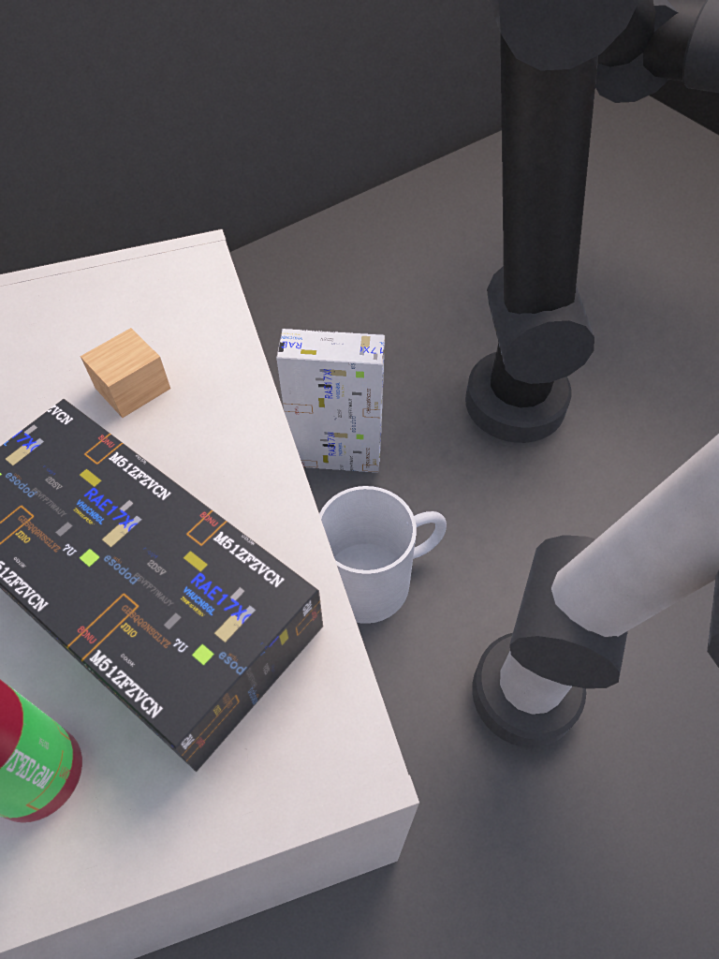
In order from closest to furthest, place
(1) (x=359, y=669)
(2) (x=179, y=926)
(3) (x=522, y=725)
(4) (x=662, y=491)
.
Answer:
1. (4) (x=662, y=491)
2. (1) (x=359, y=669)
3. (2) (x=179, y=926)
4. (3) (x=522, y=725)

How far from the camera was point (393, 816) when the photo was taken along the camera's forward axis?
35.9 cm

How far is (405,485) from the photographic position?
0.75 meters

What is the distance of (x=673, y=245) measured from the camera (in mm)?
961

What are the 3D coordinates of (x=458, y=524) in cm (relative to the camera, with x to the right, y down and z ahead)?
(9.9, 4.6, 72.6)

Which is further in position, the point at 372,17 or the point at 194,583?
the point at 372,17

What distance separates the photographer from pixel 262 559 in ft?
1.21

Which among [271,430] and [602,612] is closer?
[602,612]

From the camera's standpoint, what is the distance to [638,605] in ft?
1.29

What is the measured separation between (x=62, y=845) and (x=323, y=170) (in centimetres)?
87.9

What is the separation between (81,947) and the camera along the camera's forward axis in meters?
0.39

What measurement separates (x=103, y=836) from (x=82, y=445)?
20.3 cm

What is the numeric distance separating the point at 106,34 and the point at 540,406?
22.39 inches

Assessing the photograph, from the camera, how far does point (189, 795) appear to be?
1.156 ft

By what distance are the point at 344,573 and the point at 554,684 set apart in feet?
0.60

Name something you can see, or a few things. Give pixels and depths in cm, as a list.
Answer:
- box (333, 397): 66.4 cm

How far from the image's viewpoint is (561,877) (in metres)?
0.55

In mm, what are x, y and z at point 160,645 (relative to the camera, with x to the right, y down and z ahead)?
(-95, 79, 344)
